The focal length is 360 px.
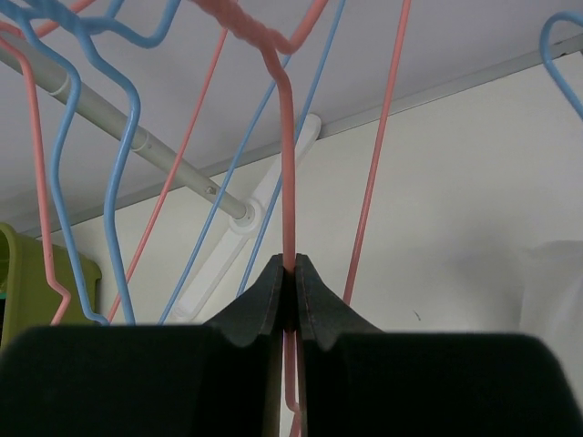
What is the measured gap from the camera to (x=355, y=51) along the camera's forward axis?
1.480ft

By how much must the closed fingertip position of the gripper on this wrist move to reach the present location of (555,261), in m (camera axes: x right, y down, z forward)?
(0.184, 0.009, 0.095)

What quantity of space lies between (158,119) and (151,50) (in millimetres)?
120

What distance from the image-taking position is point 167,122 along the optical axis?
0.516 m

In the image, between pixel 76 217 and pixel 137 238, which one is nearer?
pixel 137 238

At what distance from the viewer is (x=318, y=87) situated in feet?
1.648

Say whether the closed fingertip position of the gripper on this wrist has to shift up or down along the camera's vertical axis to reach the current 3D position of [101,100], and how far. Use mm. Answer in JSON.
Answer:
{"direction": "up", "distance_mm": 115}

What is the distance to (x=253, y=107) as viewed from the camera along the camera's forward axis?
518mm

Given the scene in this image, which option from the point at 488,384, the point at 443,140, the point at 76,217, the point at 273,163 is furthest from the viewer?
the point at 76,217

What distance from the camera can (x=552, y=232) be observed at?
420 mm

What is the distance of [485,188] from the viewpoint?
1.511 feet

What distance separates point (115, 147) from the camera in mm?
548

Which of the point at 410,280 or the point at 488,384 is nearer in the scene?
the point at 488,384

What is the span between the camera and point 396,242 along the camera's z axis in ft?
1.570

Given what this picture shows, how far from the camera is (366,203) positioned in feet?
1.638

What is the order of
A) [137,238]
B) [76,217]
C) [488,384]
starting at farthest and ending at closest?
[76,217], [137,238], [488,384]

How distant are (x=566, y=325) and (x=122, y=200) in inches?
27.03

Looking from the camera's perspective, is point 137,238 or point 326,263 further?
point 137,238

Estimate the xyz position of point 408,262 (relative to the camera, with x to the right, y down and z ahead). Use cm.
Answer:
(15.2, 5.2, 46.6)

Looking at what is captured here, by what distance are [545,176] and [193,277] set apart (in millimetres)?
512

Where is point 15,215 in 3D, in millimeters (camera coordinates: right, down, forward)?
(-542, -16, 689)

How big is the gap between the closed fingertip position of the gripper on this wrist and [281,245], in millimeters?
386

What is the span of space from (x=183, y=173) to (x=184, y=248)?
0.775 ft

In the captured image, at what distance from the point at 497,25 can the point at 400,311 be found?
385 mm

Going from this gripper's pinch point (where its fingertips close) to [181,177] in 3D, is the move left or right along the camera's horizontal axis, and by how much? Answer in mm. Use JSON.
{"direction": "left", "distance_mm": 119}

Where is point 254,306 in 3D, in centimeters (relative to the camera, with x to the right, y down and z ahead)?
(-1.0, 2.2, 9.3)

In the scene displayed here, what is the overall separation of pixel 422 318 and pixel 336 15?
0.372 meters
